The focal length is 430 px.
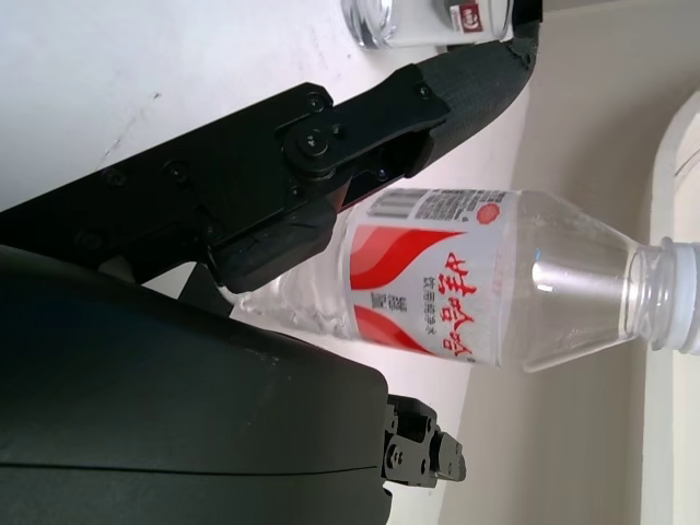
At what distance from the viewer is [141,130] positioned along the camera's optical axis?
0.142 metres

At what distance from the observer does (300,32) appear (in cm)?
21.2

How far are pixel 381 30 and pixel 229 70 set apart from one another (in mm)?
117

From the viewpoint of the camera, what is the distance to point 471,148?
542mm

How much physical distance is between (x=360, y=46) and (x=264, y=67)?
0.318ft

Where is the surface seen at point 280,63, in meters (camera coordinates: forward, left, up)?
(0.201, 0.037, 0.094)

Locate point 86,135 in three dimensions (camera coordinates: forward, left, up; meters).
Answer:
(0.127, 0.081, 0.038)

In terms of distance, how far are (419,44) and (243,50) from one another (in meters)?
0.122

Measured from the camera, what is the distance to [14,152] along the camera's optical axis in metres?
0.111

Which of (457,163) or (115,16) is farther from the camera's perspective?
(457,163)

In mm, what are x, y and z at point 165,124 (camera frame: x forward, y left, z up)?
(151, 68, 49)

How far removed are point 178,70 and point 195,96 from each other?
1.1 centimetres

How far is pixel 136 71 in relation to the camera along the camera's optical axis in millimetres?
137

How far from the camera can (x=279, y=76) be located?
202 millimetres

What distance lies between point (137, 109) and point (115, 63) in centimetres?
1.4

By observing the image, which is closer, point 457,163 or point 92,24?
point 92,24

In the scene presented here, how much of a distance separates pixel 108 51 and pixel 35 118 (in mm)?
31

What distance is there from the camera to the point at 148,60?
0.462ft

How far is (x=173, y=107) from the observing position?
0.152 metres

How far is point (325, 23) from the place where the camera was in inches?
9.03
